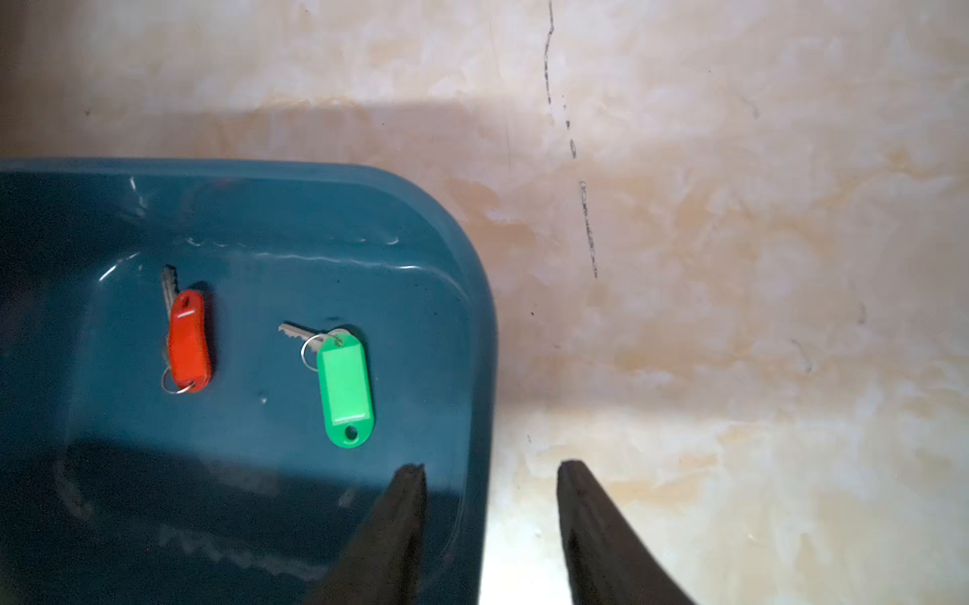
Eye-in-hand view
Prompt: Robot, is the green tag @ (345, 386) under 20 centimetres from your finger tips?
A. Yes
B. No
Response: A. Yes

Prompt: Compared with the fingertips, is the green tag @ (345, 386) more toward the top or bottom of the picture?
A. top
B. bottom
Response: A. top

